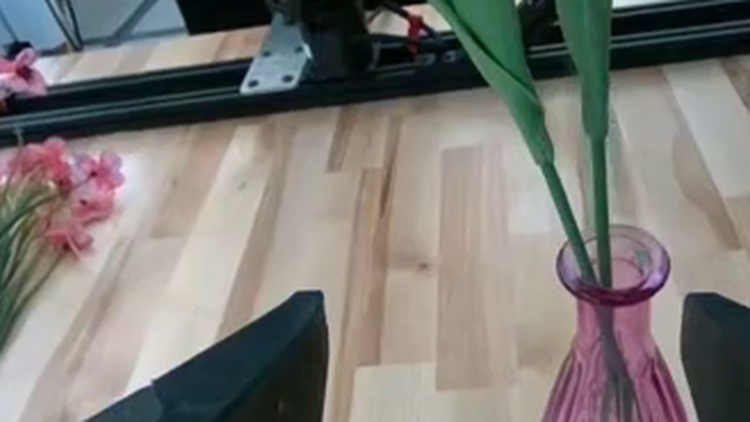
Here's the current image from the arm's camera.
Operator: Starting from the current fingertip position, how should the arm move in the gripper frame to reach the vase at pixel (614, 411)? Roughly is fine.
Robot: 5 centimetres right, 10 centimetres down and 12 centimetres forward to reach the vase at pixel (614, 411).
